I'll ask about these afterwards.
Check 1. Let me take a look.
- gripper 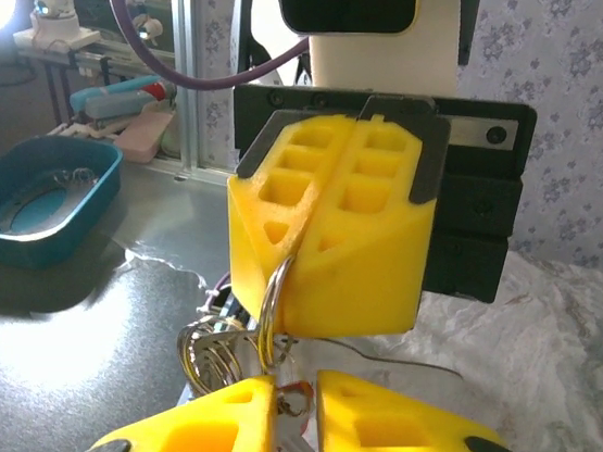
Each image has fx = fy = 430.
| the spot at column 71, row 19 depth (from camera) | 1094 millimetres. |
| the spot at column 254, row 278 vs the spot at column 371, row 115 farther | The spot at column 371, row 115. |
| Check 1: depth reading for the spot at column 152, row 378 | 445 millimetres. |
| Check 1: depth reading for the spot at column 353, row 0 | 127 millimetres. |
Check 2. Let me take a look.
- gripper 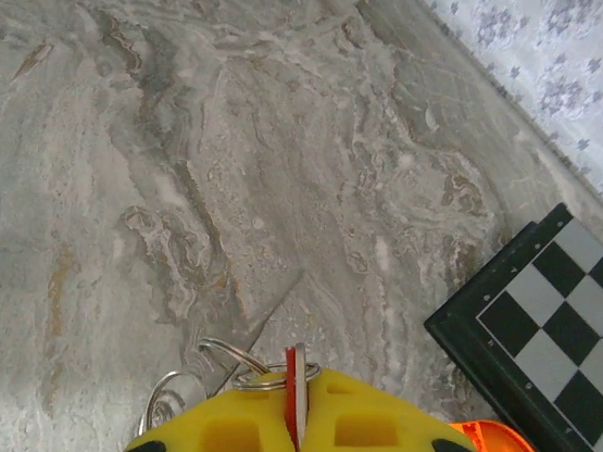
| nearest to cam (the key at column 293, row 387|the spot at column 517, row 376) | The key at column 293, row 387. |
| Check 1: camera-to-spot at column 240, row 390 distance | 82 millimetres. |
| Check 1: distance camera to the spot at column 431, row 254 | 148 millimetres. |
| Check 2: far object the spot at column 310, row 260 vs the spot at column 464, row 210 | The spot at column 464, row 210. |
